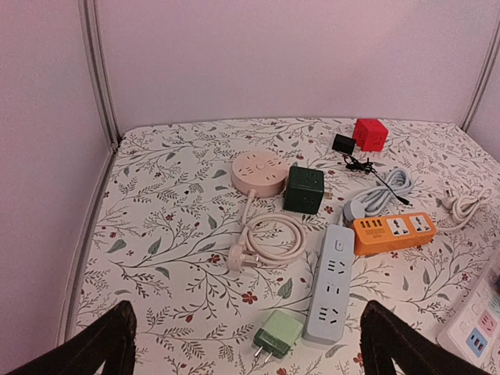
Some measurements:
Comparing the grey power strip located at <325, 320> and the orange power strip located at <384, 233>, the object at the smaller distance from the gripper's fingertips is the grey power strip.
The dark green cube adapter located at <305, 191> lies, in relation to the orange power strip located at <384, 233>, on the left side of it in the image.
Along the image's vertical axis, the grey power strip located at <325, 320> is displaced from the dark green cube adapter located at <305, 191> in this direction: down.
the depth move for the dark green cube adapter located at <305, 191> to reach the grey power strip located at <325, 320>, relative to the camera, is closer
